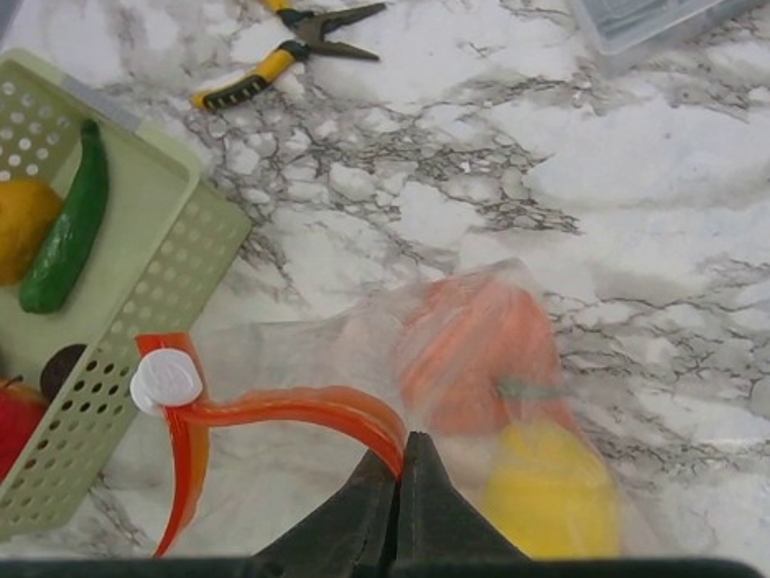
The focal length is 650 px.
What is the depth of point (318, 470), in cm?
43.0
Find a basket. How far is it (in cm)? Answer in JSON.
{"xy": [148, 277], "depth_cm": 40.2}
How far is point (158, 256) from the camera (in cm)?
39.9
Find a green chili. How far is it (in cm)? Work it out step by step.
Pixel: (66, 219)
Opposite edges: (38, 313), (103, 143)
Apparent size = √((103 − 38)² + (313 − 143)²) = 182 px
Real size ≈ 14.4 cm
Distance from the camera = focal length × real size / apparent size = 650 × 14.4 / 182 = 51.4 cm
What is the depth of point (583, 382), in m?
0.395
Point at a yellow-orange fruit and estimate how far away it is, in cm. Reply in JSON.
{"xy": [0, 228], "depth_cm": 46.3}
